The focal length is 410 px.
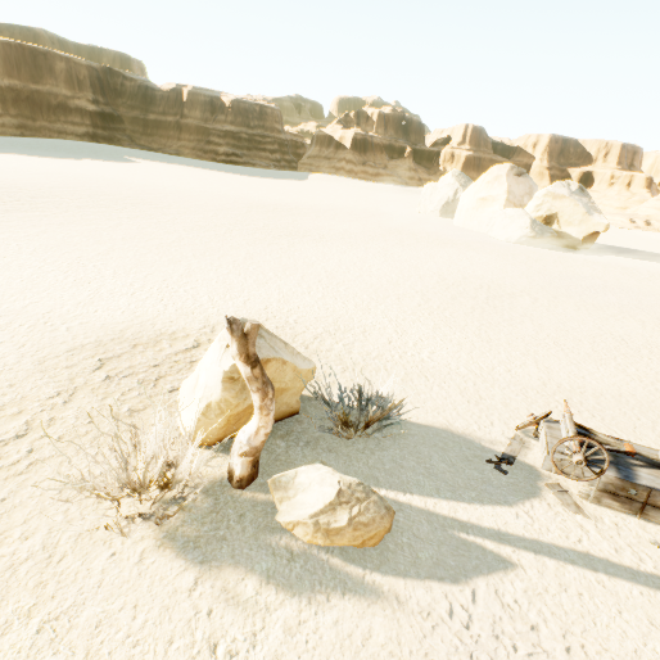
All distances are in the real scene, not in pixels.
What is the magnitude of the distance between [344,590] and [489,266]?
20056 millimetres

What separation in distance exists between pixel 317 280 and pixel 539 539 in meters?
11.3

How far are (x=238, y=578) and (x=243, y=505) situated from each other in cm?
99

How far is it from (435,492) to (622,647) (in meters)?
2.41

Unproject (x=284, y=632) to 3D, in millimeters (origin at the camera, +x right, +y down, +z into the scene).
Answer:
(-429, 2858, 3828)

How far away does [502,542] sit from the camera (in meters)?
5.09

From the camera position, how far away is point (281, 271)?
15.7 meters

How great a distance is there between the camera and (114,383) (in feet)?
24.2

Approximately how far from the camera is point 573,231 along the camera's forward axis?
31.5 meters

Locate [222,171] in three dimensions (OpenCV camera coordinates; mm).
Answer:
(-17188, -25402, 66686)

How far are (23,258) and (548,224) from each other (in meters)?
33.7

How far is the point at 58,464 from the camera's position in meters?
5.45

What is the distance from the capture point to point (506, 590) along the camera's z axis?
449 cm

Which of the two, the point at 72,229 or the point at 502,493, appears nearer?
the point at 502,493

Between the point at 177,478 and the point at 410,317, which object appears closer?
the point at 177,478

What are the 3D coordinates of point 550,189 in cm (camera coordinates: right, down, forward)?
(1706, -1085, 3187)

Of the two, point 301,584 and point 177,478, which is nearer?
point 301,584

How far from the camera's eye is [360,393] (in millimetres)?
7107

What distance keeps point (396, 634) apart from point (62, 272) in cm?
1312

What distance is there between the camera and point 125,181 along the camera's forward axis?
3739 centimetres

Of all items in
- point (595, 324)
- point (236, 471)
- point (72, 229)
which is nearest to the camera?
point (236, 471)

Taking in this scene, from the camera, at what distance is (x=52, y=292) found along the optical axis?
1101cm

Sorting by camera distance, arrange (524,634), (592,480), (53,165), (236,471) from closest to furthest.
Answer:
1. (524,634)
2. (236,471)
3. (592,480)
4. (53,165)
